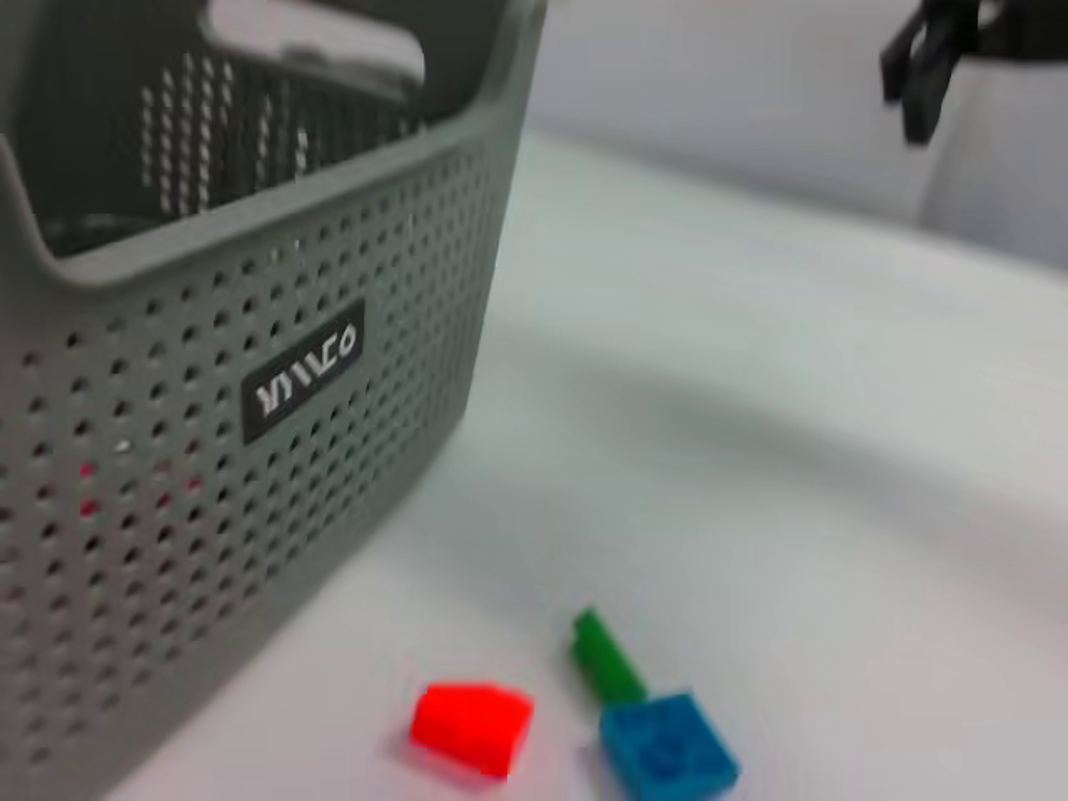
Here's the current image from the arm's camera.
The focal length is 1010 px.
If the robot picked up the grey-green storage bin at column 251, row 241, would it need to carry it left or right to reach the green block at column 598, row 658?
Right.
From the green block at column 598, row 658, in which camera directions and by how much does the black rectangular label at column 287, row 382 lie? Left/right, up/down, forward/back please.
Left 8.7 cm / up 8.8 cm / back 5.6 cm.
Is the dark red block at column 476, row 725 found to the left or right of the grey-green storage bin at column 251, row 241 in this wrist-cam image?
Right.
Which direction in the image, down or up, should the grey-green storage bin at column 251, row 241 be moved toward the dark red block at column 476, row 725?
Down.
